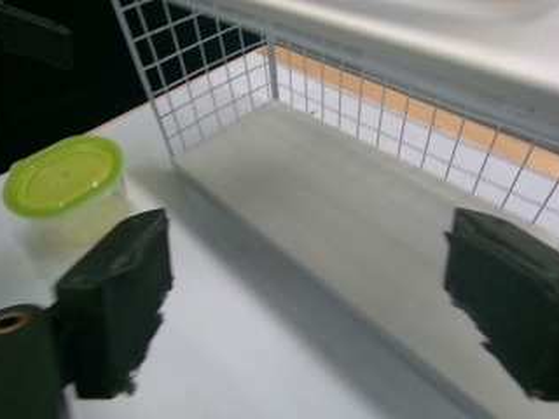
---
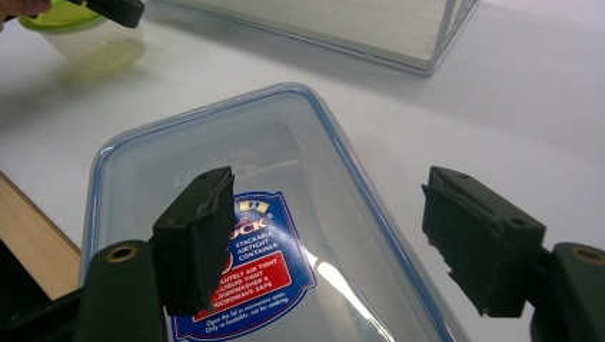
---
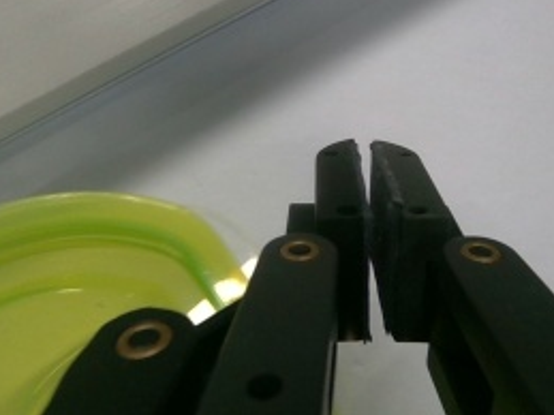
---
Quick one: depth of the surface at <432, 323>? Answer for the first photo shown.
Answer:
256 millimeters
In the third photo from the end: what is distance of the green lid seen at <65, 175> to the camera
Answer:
335 millimeters
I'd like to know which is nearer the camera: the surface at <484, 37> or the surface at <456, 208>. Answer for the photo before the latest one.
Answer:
the surface at <456, 208>
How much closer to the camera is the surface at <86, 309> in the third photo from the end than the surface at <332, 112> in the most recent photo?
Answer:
116 millimeters
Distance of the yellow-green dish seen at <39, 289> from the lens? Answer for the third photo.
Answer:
143 millimeters
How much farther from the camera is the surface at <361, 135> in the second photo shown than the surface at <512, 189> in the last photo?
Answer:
80 millimeters
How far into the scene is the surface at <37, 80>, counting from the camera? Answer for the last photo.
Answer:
174 millimeters
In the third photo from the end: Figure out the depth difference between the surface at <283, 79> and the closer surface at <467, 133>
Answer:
117 millimeters
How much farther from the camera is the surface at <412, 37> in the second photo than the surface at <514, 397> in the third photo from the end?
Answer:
68 millimeters
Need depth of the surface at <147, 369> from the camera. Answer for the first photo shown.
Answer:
270 millimeters
